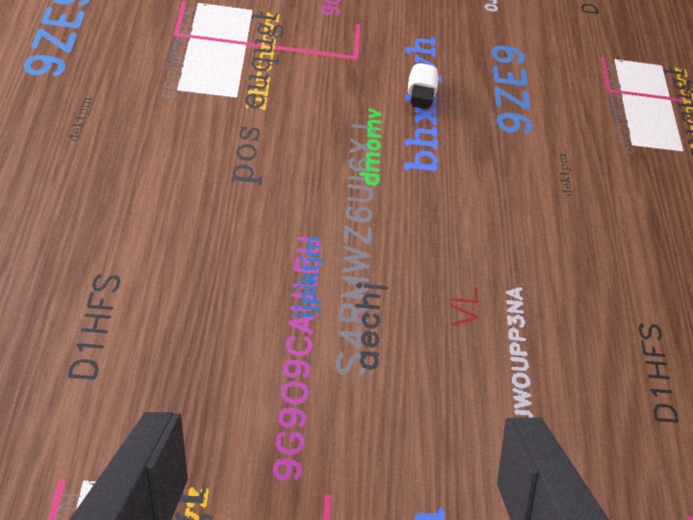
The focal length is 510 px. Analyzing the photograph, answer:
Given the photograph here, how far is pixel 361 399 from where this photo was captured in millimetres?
274

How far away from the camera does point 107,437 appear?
252mm

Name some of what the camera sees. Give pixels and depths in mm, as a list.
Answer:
- plug (423, 85): 347 mm

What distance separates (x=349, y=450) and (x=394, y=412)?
0.031 m

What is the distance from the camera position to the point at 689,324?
31.4cm

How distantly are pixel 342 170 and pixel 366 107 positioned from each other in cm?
5.5

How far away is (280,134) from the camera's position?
334 mm

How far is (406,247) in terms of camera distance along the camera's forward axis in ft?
1.025

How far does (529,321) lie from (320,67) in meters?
0.222

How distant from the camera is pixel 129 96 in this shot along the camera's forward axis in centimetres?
33.2

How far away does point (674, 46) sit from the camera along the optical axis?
1.348ft

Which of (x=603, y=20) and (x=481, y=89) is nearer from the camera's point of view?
(x=481, y=89)

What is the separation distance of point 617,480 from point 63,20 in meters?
0.450

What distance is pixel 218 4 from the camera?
14.68 inches

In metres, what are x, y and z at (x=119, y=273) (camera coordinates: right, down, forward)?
(-0.127, 0.008, 0.285)

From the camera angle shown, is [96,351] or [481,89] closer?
[96,351]

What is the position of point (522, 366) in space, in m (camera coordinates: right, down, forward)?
(0.101, 0.061, 0.291)

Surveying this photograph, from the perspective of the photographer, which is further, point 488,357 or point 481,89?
point 481,89
